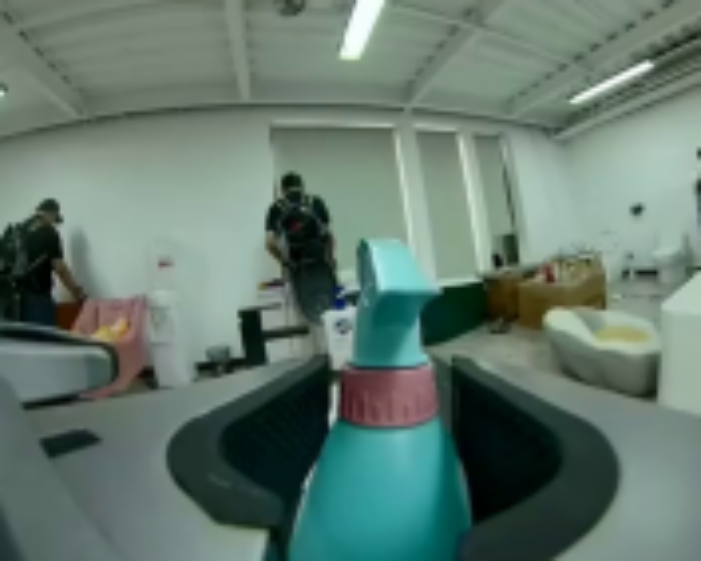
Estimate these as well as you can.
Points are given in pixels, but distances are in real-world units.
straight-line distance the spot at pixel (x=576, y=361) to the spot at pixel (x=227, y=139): 361 cm
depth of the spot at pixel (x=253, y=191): 282 cm
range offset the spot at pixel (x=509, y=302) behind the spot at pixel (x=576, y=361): 134 cm
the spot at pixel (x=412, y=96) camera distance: 285 cm
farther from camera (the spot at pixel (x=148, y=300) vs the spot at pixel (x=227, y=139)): The spot at pixel (x=227, y=139)
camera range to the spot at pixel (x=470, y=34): 170 cm
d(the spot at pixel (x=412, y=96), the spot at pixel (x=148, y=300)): 351 cm
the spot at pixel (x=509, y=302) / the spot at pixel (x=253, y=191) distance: 297 cm
